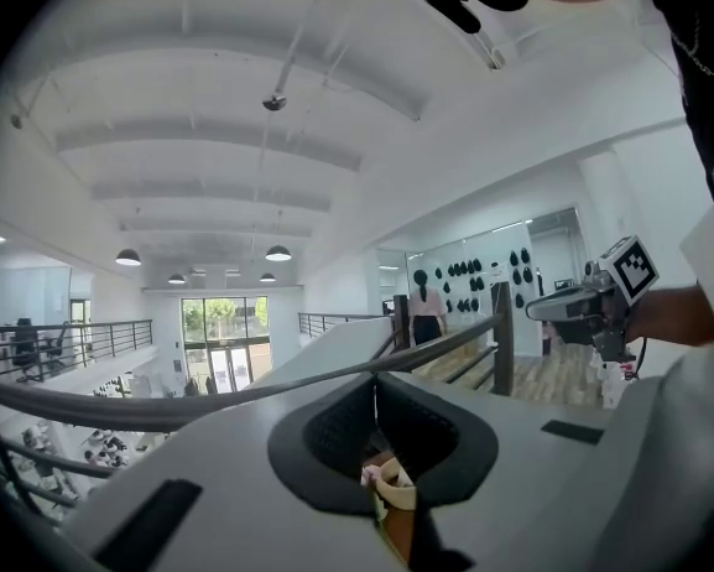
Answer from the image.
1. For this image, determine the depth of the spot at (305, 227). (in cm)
The spot at (305, 227) is at a depth of 524 centimetres.
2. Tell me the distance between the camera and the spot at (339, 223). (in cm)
In this image, the depth of the spot at (339, 223) is roughly 387 centimetres.
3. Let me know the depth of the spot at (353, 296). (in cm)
The estimated depth of the spot at (353, 296) from the camera is 390 centimetres.
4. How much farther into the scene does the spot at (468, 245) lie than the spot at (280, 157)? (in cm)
The difference in camera distance, the spot at (468, 245) minus the spot at (280, 157), is 60 centimetres.
